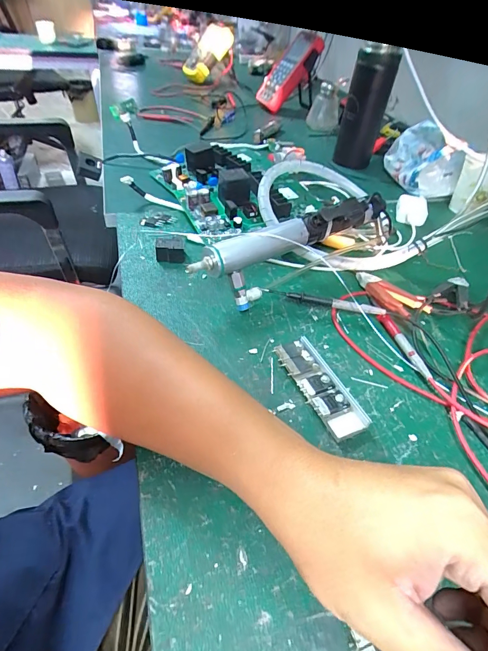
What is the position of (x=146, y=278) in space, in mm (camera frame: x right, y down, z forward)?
(-108, -52, 399)

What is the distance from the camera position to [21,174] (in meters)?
1.591

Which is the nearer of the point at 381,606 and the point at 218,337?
the point at 381,606

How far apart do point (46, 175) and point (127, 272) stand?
1.724m

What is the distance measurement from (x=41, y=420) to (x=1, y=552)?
527 millimetres

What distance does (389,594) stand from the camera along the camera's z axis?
5.67 inches

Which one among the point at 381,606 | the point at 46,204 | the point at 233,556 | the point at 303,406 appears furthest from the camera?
the point at 46,204

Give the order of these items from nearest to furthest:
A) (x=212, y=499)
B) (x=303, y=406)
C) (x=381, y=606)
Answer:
(x=381, y=606) < (x=212, y=499) < (x=303, y=406)

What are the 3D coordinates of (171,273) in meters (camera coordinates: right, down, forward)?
(-0.082, -0.059, 0.409)

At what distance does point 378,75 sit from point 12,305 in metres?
0.672

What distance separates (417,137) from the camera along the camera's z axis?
678 mm

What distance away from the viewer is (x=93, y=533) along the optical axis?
37.7 cm

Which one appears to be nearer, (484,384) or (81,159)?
(484,384)

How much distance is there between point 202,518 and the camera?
22.9cm

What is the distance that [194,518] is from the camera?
0.750 ft

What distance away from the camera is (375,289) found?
0.410m

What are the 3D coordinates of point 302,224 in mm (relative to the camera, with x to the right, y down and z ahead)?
(63, -109, 388)

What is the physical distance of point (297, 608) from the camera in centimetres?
20.1

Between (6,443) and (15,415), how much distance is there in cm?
9.1

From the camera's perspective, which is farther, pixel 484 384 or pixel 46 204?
pixel 46 204

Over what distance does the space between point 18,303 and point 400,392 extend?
306 mm

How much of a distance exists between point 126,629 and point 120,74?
1.408 m

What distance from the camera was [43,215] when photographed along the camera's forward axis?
2.484 feet
